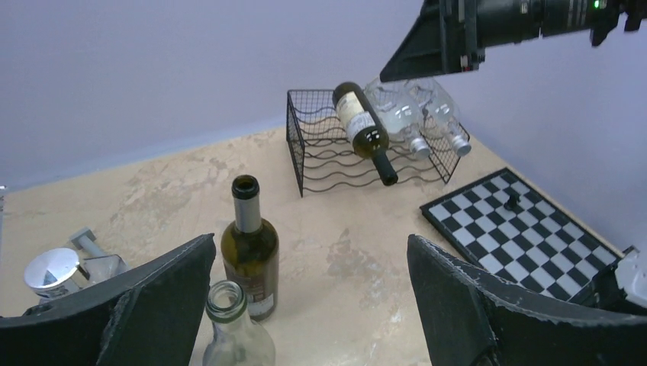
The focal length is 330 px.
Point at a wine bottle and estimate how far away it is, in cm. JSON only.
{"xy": [367, 135], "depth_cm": 63.5}
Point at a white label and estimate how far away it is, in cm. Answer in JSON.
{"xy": [259, 308], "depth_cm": 48.3}
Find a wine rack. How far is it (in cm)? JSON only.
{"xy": [329, 167], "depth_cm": 80.0}
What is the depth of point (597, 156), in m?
0.735
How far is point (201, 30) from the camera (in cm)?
66.2
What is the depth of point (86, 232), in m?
0.569
